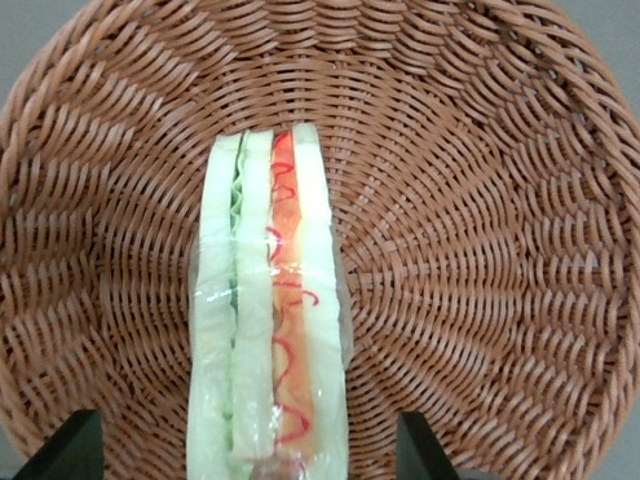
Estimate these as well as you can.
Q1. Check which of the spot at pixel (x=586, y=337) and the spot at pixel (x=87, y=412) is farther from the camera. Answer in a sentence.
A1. When the spot at pixel (x=586, y=337) and the spot at pixel (x=87, y=412) are compared by camera distance, the farther is the spot at pixel (x=586, y=337).

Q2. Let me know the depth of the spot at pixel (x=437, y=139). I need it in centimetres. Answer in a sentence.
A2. The range from the camera to the spot at pixel (x=437, y=139) is 24.8 centimeters.

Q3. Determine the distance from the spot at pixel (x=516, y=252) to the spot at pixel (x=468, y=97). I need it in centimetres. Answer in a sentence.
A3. Between the spot at pixel (x=516, y=252) and the spot at pixel (x=468, y=97), the distance is 8.1 centimeters.

